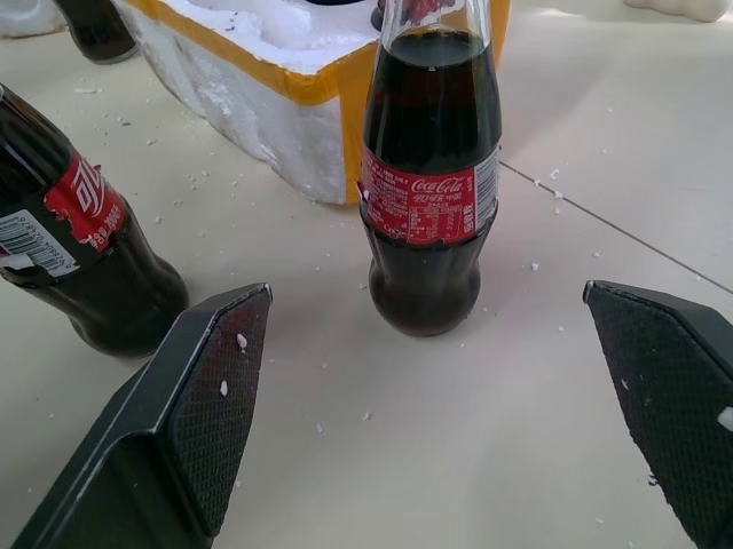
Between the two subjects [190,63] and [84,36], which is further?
[84,36]

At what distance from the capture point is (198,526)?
0.065m

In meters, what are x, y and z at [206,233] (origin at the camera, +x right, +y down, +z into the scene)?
(-0.098, -0.026, 0.287)

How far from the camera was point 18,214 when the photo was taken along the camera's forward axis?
154mm

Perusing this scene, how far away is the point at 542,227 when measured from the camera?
0.902 ft

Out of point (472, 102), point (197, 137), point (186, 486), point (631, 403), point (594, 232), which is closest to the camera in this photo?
point (186, 486)

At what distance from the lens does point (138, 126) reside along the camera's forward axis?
0.361 meters

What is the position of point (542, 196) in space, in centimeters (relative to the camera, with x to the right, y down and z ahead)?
(11.6, -5.0, 29.0)

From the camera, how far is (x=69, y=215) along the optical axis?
16.6 cm

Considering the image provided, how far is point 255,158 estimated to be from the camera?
1.059 ft

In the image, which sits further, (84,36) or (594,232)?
(84,36)

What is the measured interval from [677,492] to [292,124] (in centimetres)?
21.4

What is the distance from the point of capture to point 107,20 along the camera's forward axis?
402mm

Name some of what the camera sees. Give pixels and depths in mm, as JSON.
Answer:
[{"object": "crate", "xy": [269, 124], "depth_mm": 251}]

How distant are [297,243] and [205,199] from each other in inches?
3.08

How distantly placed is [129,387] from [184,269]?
0.721 feet

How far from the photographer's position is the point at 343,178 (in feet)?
0.851
